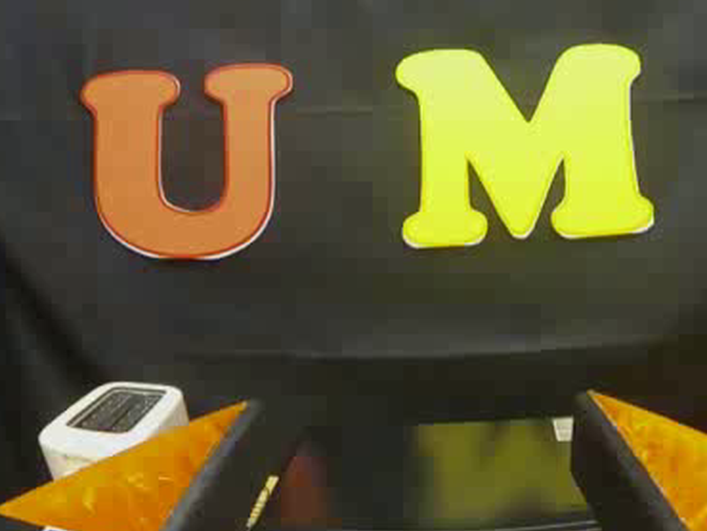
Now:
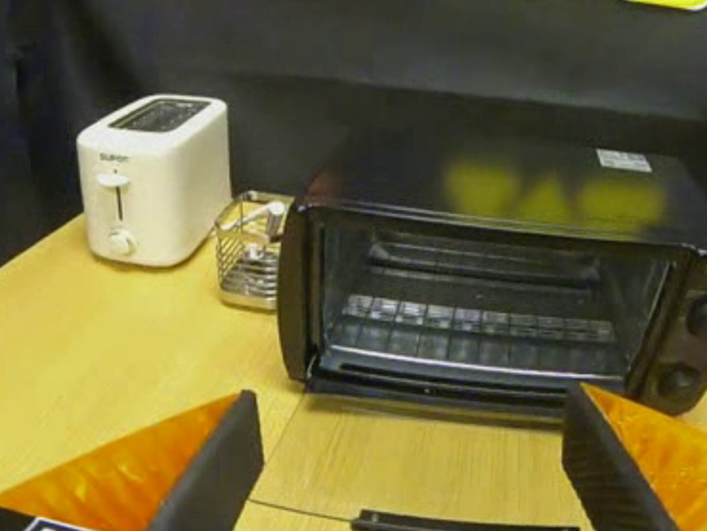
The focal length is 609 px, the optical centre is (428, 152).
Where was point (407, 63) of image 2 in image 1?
[358, 333]
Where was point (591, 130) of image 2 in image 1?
[553, 373]
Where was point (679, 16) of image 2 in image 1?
[625, 242]
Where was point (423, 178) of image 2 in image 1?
[381, 503]
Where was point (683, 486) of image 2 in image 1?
on the gripper
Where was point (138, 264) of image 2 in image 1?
out of view
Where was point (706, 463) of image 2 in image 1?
on the gripper
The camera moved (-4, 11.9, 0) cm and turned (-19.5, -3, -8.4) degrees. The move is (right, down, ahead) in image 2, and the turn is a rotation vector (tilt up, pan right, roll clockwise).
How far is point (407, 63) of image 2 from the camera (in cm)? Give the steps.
Match in image 1: (358, 333)
Lens distortion: too large to triangulate
Depth by eye ~ 79.5 cm
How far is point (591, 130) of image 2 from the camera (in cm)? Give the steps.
Match in image 1: (553, 373)
Lens distortion: too large to triangulate
Depth by eye ~ 79.7 cm
